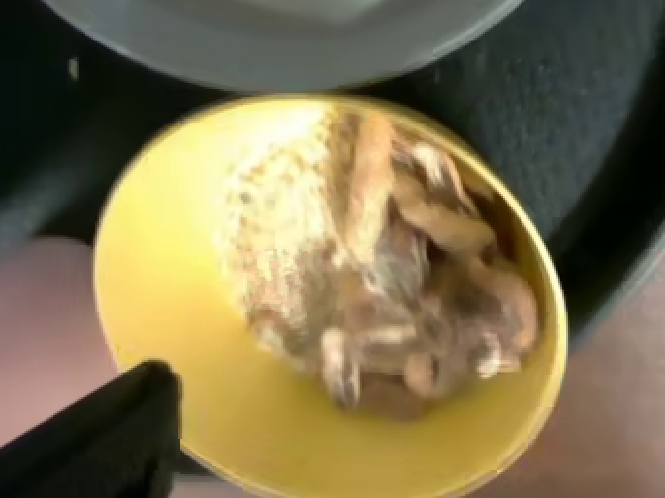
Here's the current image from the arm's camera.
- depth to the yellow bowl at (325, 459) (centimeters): 17.6
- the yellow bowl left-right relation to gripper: left
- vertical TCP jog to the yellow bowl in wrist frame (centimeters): 7.7 down
